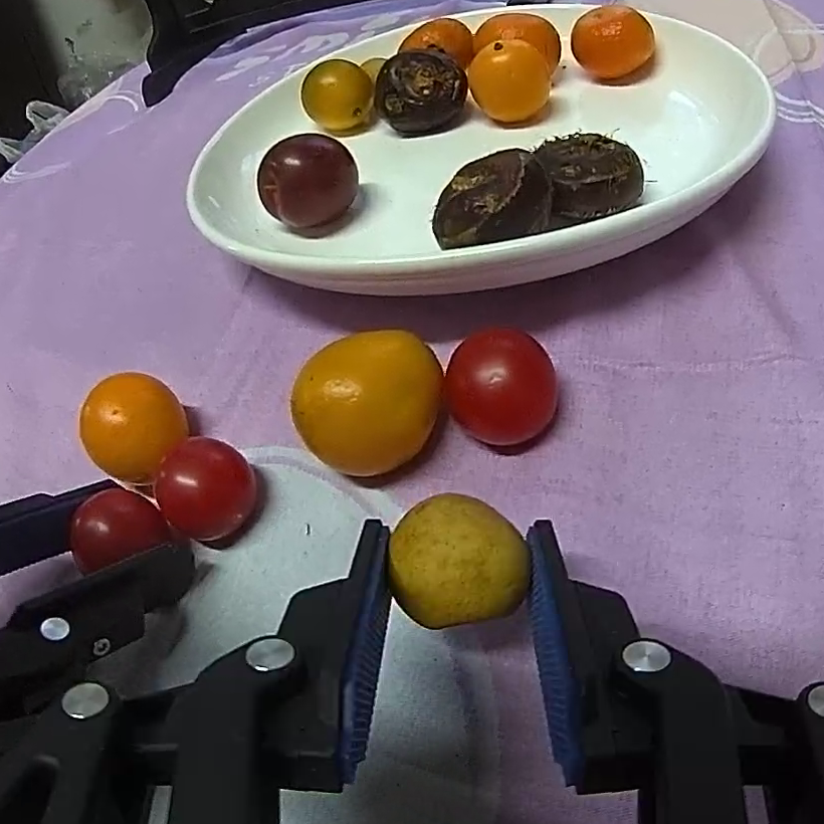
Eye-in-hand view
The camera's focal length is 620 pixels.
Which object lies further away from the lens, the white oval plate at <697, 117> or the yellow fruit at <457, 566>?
The white oval plate.
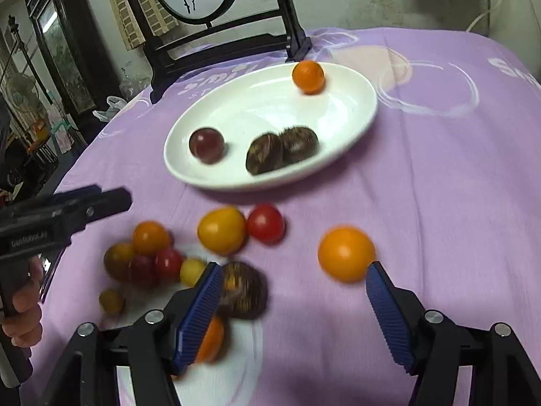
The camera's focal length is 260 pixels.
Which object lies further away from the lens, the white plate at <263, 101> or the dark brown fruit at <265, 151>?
The white plate.
